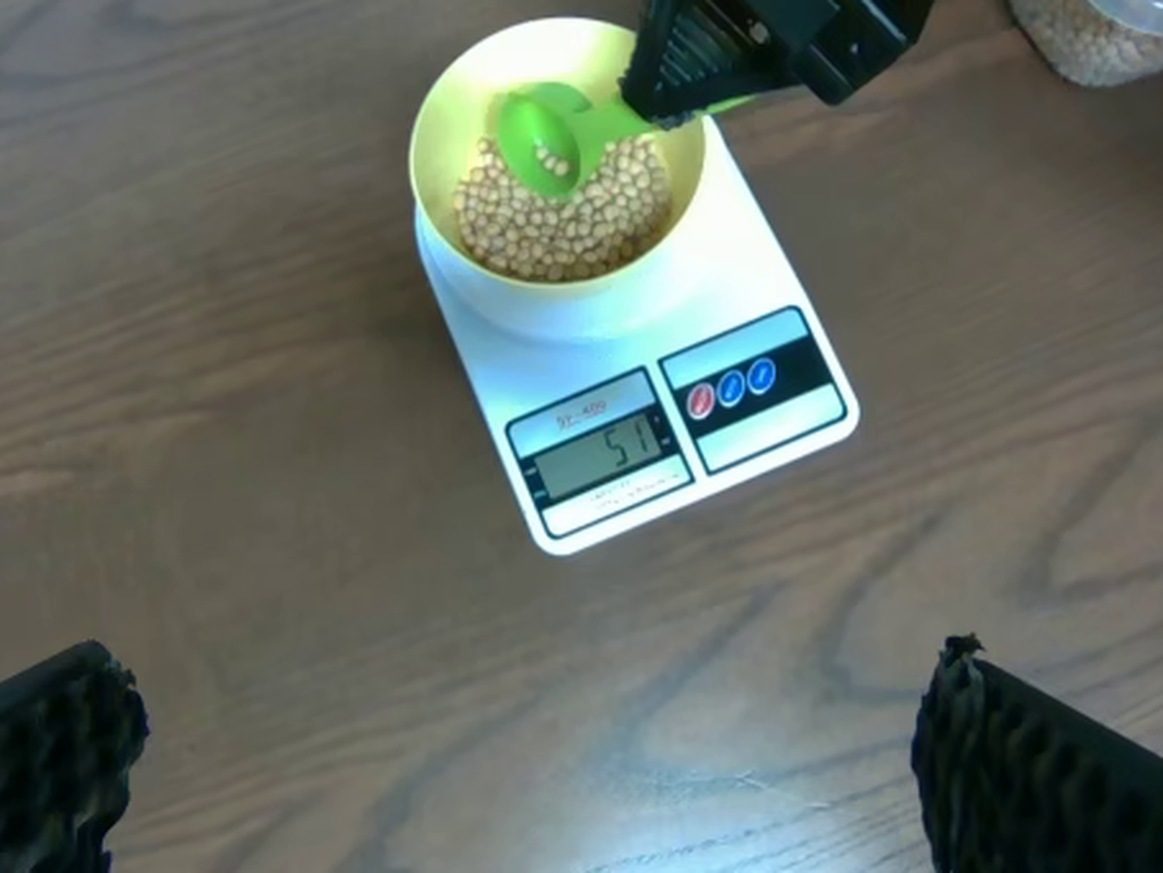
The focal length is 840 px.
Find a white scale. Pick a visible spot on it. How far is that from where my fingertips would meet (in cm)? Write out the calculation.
Where the fingertips would meet: at (526, 707), depth ≈ 9.5 cm
White scale: at (650, 414), depth ≈ 36.2 cm
Ahead = object depth − fingertip depth = 36.2 − 9.5 = 26.7 cm
Right of the fingertips ≈ 5.1 cm
Down from the fingertips ≈ -3.2 cm
Straight-line distance = √(ahead² + right² + down²) = √(26.7² + 5.1² + (-3.2)²) = 27.4 cm
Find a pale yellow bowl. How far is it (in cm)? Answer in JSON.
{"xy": [571, 52], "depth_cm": 35.0}
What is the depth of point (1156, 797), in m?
0.066
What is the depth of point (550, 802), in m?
0.344
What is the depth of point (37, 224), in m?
0.438
